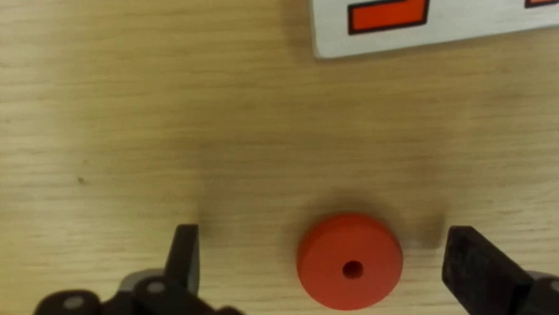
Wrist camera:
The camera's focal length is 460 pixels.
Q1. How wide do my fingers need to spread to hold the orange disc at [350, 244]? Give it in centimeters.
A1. 3.7 cm

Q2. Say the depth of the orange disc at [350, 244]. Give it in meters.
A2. The orange disc at [350, 244] sits about 0.158 m away.

